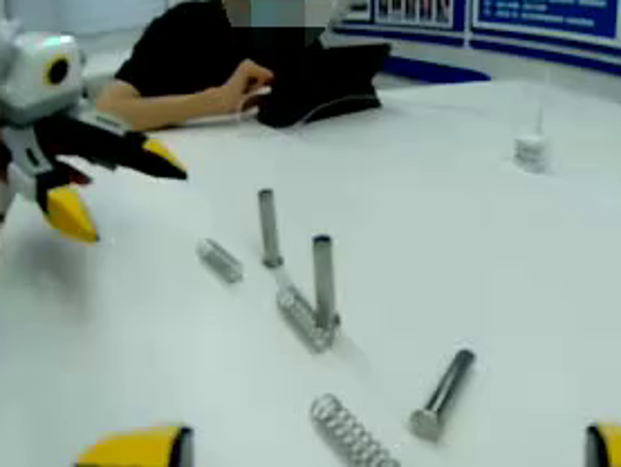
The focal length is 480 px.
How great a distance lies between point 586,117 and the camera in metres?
0.757

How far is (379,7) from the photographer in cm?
353.9

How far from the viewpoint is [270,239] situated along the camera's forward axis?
344 millimetres

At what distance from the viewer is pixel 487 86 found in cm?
103.1

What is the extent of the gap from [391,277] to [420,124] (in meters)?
0.441

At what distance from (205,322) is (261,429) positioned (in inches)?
3.88

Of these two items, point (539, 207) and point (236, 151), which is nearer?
point (539, 207)

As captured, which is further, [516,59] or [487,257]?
[516,59]

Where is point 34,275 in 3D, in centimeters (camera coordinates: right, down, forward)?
(-23.9, 3.8, 35.6)

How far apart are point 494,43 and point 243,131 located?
7.890 feet

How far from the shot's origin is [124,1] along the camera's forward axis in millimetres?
3801

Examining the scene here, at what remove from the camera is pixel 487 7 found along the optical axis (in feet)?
8.215

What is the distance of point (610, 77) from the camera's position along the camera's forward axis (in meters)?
1.887

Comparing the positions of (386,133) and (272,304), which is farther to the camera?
(386,133)

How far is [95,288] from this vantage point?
335 millimetres

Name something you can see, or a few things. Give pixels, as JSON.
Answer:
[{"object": "person", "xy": [254, 37]}]

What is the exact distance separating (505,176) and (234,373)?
15.13 inches

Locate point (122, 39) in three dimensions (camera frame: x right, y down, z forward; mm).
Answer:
(-1842, -1767, 3949)
